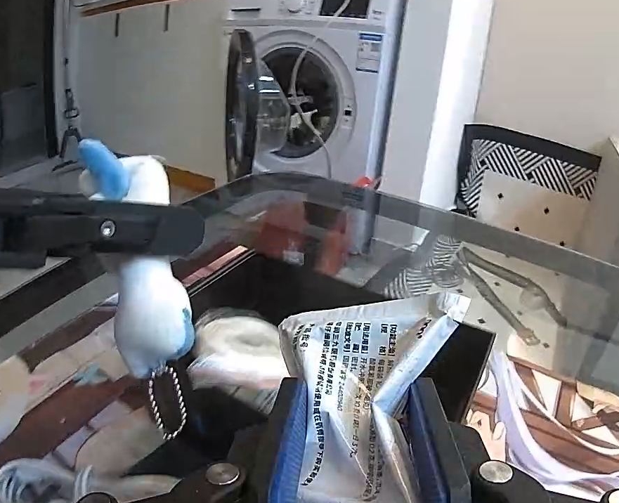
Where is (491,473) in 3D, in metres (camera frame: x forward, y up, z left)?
(0.071, -0.044, -0.035)

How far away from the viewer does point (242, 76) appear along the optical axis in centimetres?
99.2

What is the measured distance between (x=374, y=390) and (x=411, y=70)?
1126 mm

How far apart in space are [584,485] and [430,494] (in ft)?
0.73

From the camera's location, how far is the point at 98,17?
70.27 inches

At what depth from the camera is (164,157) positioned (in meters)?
1.87

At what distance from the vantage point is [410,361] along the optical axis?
113 mm

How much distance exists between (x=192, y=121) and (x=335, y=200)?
126.5 centimetres

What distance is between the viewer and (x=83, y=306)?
0.36m

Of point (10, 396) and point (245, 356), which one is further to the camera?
point (10, 396)

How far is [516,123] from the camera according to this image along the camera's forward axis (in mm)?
1437

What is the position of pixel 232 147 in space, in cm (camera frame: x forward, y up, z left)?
(133.4, 33.0, 24.9)

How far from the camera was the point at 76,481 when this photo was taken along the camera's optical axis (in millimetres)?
174

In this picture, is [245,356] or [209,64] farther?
[209,64]

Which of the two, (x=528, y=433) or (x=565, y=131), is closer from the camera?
(x=528, y=433)

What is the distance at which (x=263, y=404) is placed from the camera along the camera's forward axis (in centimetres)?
18.3

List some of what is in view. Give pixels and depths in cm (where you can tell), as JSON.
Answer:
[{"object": "toy", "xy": [147, 306], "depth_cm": 14.9}, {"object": "crumpled white printed packet", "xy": [365, 362], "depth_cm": 12.4}, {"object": "box", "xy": [329, 292], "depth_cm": 28.0}, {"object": "printed mat", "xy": [547, 419], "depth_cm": 25.9}, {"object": "coiled white cable", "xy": [34, 489]}]

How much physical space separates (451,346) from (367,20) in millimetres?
1055
